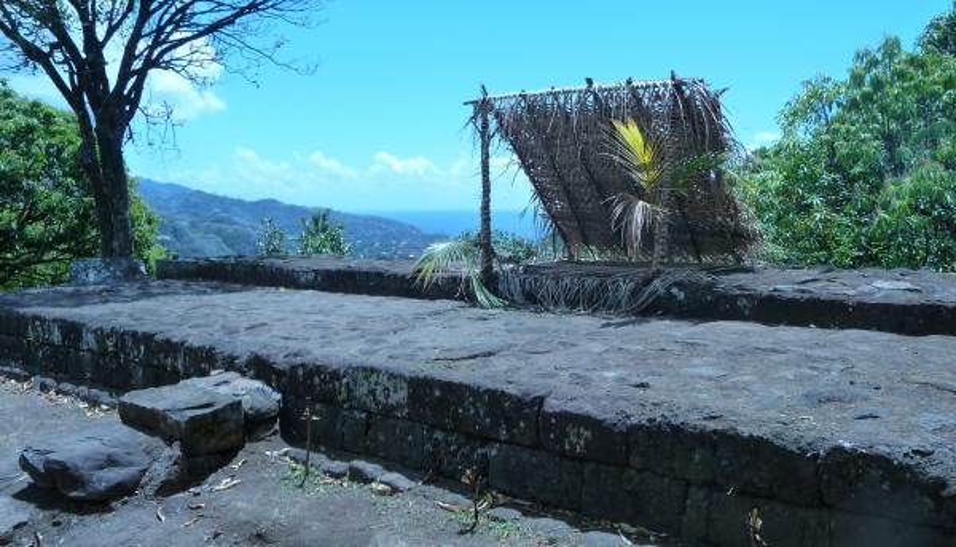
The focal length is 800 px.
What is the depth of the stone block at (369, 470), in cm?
376.6
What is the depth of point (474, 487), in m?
3.203
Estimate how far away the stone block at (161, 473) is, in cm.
378.3
